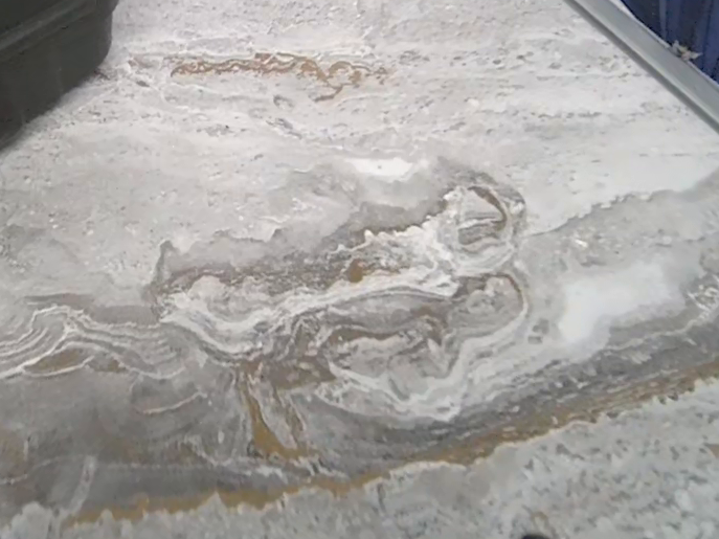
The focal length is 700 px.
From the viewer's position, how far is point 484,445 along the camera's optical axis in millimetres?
175

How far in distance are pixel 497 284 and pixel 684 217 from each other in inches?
2.25

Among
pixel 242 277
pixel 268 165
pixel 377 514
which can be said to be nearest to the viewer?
pixel 377 514

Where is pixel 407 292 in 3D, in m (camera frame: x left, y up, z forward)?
(-0.010, -0.005, 0.193)

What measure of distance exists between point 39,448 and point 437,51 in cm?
17.2

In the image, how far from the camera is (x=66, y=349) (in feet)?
0.55

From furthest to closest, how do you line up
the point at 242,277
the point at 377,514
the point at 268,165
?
the point at 268,165 > the point at 242,277 > the point at 377,514

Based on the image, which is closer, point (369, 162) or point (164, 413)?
point (164, 413)

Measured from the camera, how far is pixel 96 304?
0.574 feet

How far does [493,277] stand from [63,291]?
4.43 inches

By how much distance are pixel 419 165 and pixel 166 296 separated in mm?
84

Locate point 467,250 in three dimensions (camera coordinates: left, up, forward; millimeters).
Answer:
(-26, 6, 203)

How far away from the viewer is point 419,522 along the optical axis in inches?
6.41

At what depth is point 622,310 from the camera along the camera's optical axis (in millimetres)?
201

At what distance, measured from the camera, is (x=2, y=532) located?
14.3cm

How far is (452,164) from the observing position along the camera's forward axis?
21.8 cm

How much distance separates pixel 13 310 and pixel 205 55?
107mm

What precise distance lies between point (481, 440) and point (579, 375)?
30mm

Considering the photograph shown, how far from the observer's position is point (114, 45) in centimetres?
22.9

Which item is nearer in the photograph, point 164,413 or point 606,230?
point 164,413

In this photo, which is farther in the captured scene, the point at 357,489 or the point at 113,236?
the point at 113,236

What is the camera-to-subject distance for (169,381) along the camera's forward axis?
16.8 centimetres

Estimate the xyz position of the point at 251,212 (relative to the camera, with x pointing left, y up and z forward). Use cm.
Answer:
(3.1, 1.5, 19.8)
